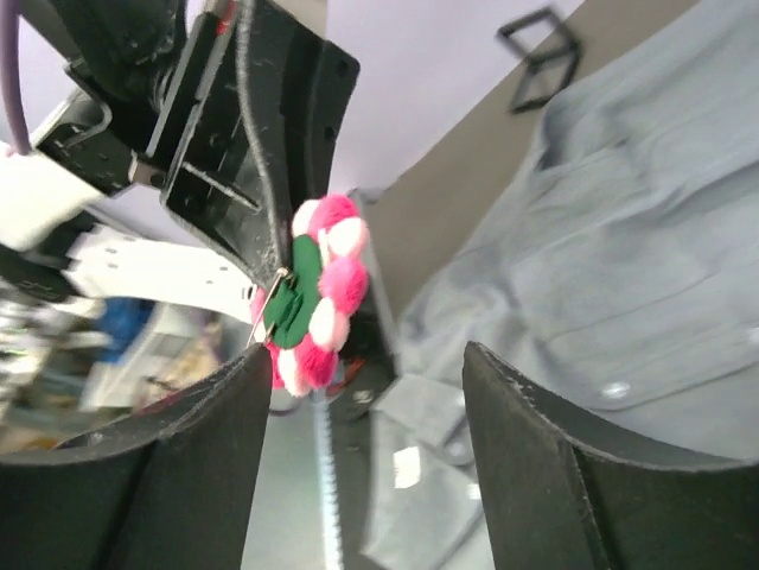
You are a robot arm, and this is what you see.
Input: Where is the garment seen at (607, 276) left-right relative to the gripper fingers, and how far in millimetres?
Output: 181 right
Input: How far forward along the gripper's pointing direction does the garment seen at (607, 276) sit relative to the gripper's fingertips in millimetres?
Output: 157
